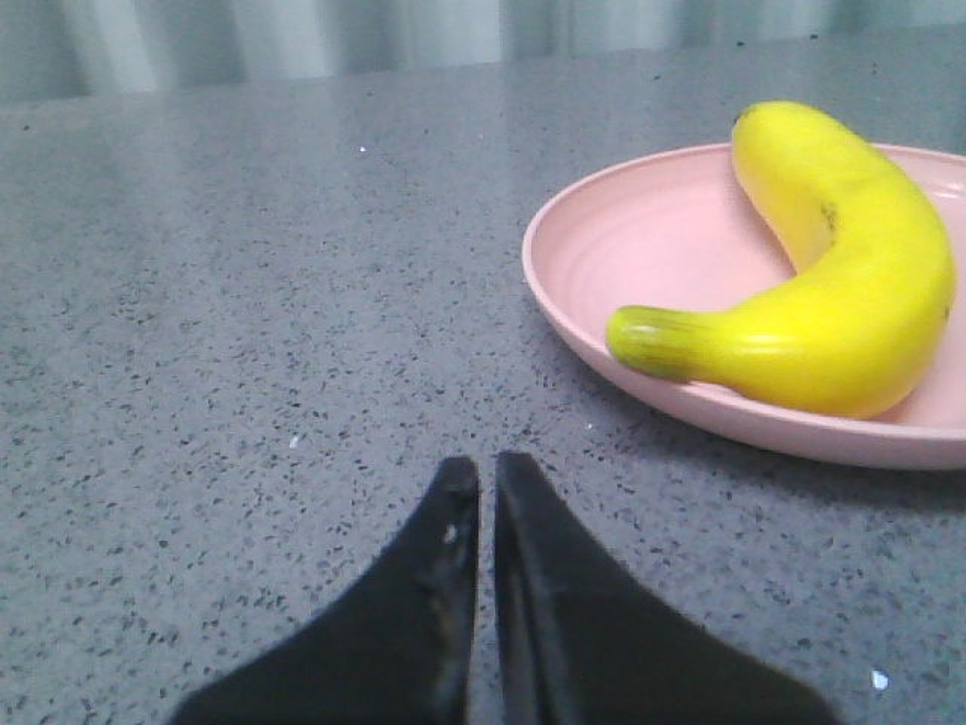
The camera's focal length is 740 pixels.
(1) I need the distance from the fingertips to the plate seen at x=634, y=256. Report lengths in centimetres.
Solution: 20.5 centimeters
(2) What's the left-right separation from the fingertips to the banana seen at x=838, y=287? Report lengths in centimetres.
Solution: Right 9.5 centimeters
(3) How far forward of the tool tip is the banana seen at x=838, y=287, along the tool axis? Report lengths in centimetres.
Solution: 9.0 centimeters
